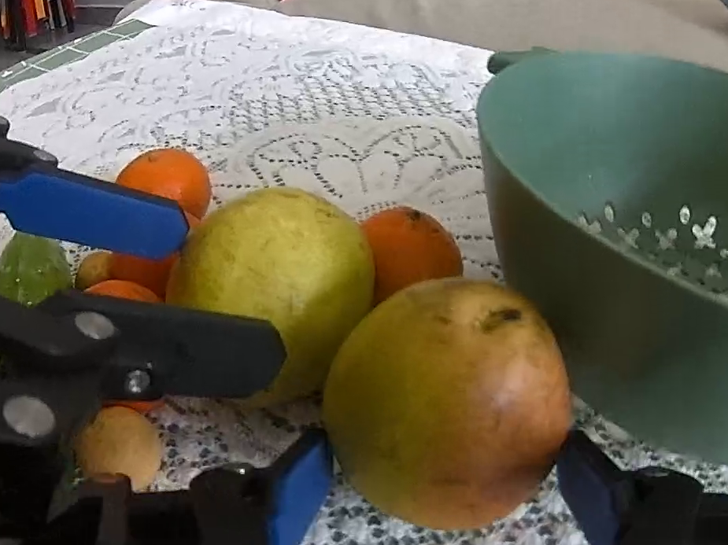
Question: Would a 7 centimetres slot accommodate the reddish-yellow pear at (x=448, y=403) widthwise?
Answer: Yes.

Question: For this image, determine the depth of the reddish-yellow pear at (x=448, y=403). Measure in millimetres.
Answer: Roughly 115 millimetres.

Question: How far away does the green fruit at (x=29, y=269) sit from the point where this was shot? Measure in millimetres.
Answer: The camera is 178 millimetres from the green fruit at (x=29, y=269).

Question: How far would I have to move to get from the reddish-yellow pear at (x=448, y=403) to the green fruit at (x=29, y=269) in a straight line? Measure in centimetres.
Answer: It comes to 17.0 centimetres.

